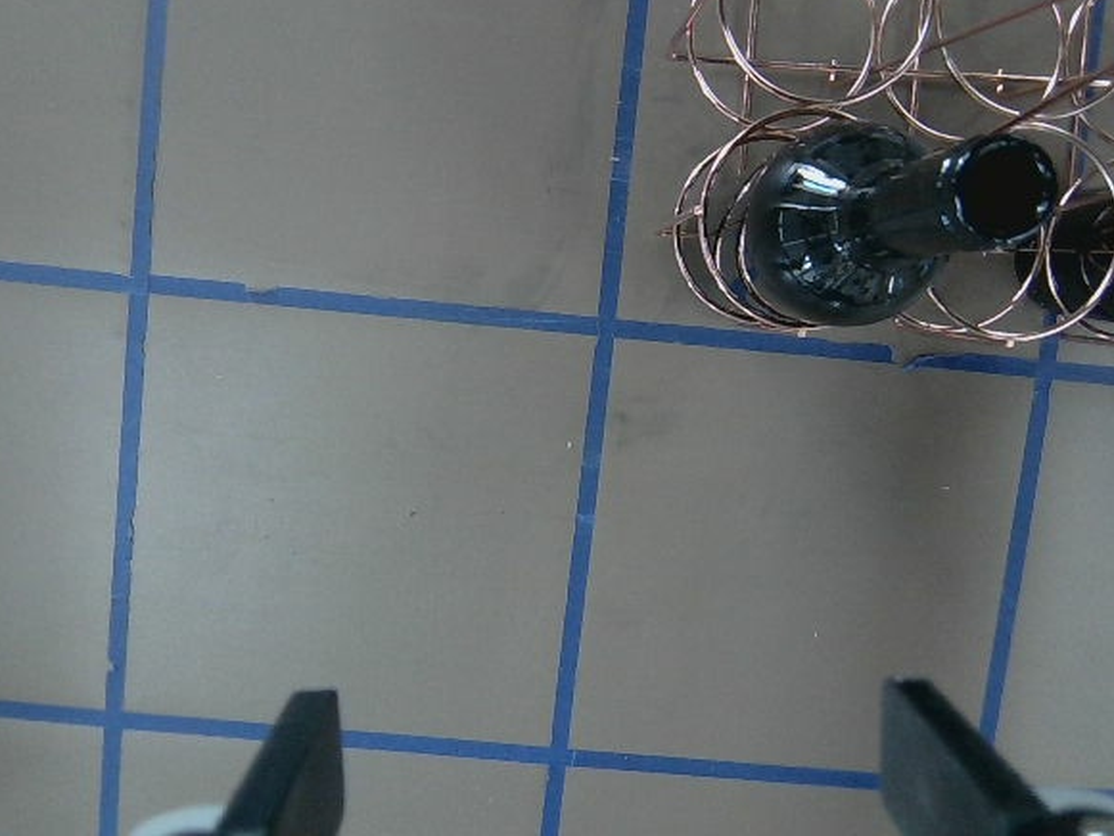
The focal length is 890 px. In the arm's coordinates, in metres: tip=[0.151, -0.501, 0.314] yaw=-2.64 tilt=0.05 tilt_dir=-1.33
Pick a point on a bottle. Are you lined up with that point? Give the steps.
Bottle: at (856, 217)
Spot straight below the gripper: (556, 458)
Error right in the picture ≈ 0.090 m
Error up in the picture ≈ 0.101 m
Picture right, in the arm's axes = (cos(yaw), sin(yaw)) = (cos(-2.64), sin(-2.64)) = (-0.877, -0.481)
Picture up, in the arm's axes = (-sin(yaw), cos(yaw)) = (0.481, -0.877)
Move = error right * picture right + error up * picture up = 0.090 * (-0.877, -0.481) + 0.101 * (0.481, -0.877) = (-0.030, -0.132) m
New position = tip + move = (0.151, -0.501) + (-0.030, -0.132) = (0.121, -0.633) m
Length of the move = sqrt((-0.030)^2 + (-0.132)^2) = 0.135 m
Lined up (within 0.02 m)? 0.135 >= 0.02, so no
